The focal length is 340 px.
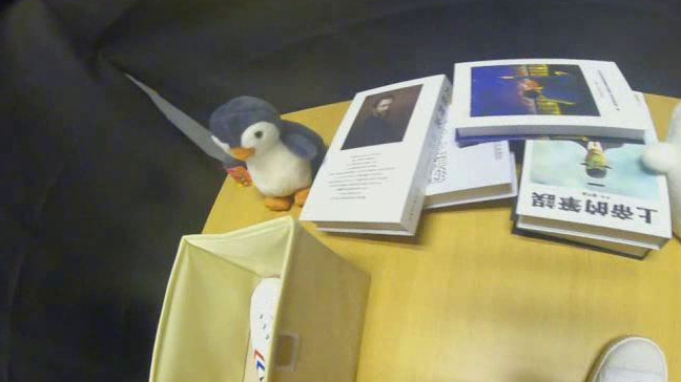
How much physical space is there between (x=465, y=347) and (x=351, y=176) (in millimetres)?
278

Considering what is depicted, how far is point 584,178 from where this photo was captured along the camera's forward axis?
0.964ft

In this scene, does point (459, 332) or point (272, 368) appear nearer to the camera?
point (272, 368)

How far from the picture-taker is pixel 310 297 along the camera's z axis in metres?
0.31

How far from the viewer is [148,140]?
2.939 ft

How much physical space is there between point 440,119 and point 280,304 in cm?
33.7

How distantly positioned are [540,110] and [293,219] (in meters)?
0.30

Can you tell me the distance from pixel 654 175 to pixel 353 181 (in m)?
0.36

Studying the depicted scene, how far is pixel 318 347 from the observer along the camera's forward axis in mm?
298

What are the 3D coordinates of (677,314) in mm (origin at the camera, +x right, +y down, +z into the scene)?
(351, 119, 209)

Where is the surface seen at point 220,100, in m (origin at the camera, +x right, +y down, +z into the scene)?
(-0.321, -0.292, 0.861)

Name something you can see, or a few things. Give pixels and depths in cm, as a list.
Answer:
- cream fabric storage box (205, 335): 38.5 cm
- penguin plush (266, 152): 49.0 cm
- round wooden table (488, 324): 31.3 cm

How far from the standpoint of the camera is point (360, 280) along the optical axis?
1.307ft

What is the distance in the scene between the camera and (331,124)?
2.269ft

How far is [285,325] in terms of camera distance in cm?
26.8

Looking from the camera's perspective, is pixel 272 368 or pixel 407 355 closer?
pixel 272 368

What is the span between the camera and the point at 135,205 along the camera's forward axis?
862 millimetres

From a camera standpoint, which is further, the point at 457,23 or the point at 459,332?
the point at 457,23
